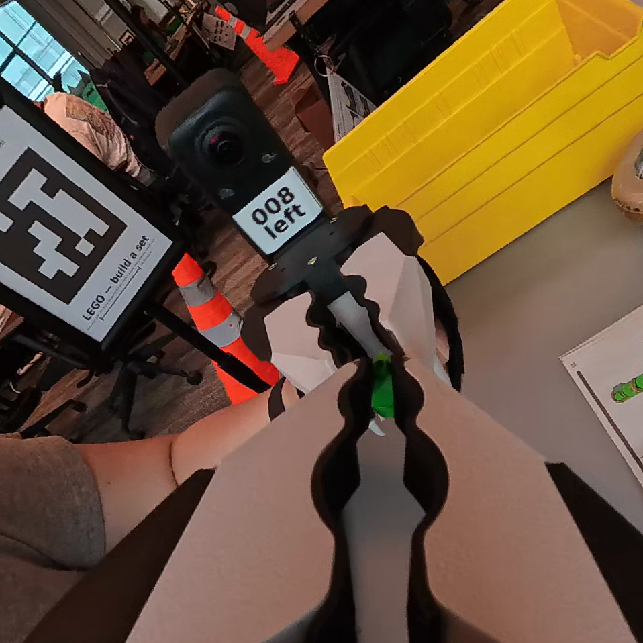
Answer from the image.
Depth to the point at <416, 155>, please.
I'd say 25.0 in.

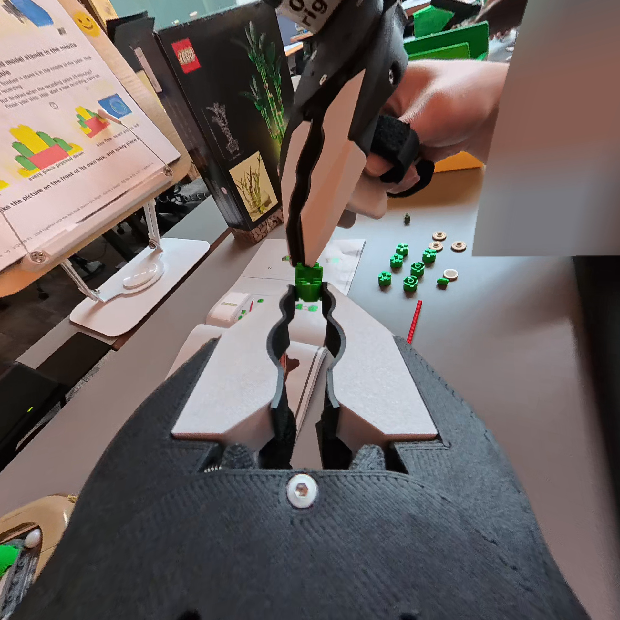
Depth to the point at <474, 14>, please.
I'd say 26.4 in.

